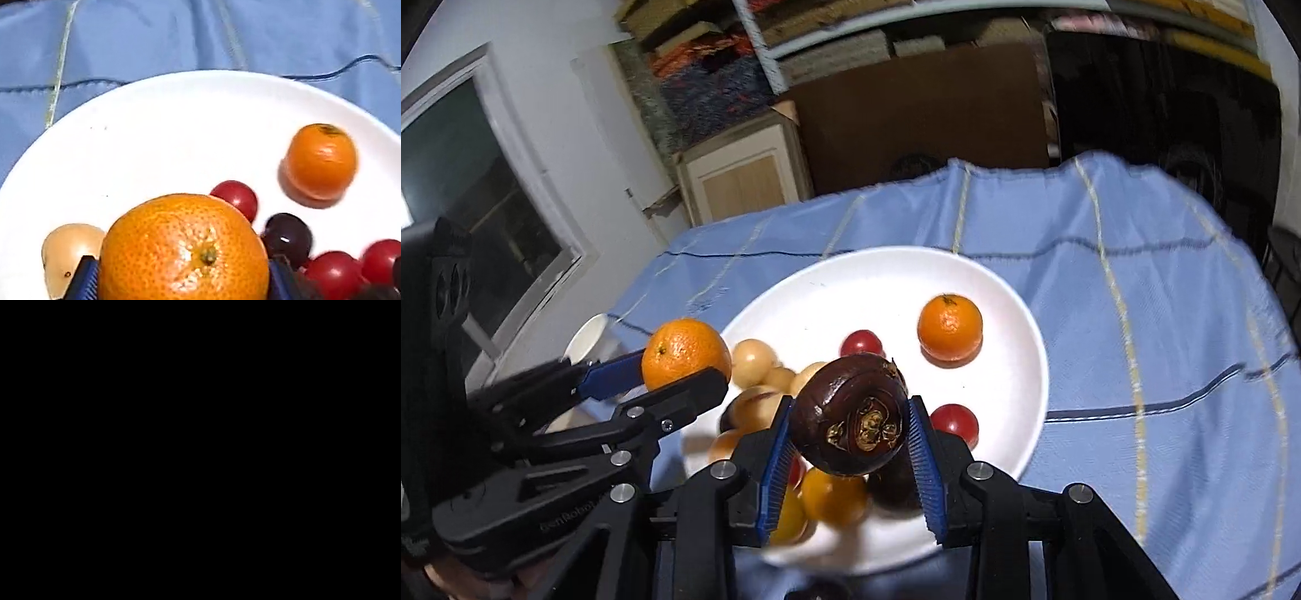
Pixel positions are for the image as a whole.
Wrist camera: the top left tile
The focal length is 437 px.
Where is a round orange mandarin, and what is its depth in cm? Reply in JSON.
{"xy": [185, 279], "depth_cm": 9.8}
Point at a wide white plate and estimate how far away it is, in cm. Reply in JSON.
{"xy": [75, 147], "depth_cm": 25.6}
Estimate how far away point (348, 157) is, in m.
0.238
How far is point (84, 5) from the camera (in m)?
0.411
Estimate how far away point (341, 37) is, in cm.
38.0
